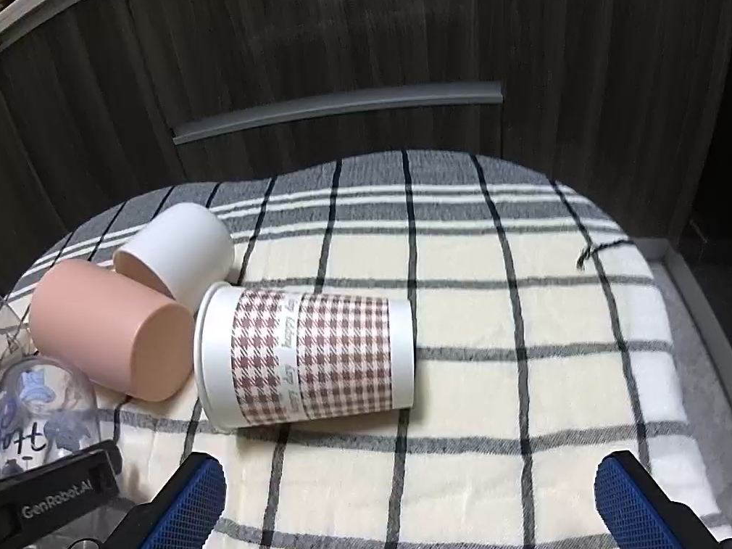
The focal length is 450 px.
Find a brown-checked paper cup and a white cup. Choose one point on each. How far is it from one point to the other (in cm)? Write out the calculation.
Brown-checked paper cup: pixel (272, 355), depth ≈ 18.0 cm
White cup: pixel (183, 250), depth ≈ 24.4 cm
Difference in the image plane ≈ 9.9 cm
Depth difference = 24.4 − 18.0 = 6.4 cm
Total distance = √(difference in the image plane² + depth difference²) = √(9.9² + 6.4²) = 11.8 cm
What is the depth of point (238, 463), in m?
0.21
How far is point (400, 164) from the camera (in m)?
0.38
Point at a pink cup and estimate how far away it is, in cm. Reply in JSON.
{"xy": [127, 335], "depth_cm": 19.8}
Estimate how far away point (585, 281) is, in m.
0.27
